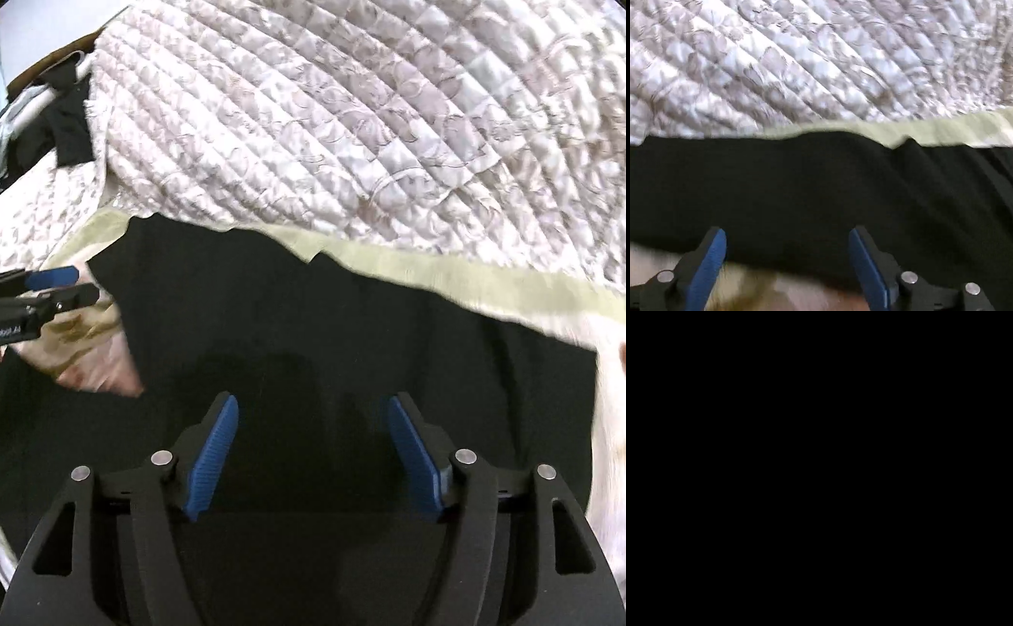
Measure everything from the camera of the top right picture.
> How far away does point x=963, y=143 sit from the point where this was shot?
30.2 cm
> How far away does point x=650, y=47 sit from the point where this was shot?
19.2 cm
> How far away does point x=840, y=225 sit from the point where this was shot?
18.7 cm
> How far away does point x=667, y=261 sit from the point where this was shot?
14.6 cm
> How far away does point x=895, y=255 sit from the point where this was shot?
17.9 cm
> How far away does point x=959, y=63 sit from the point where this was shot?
35.8 cm
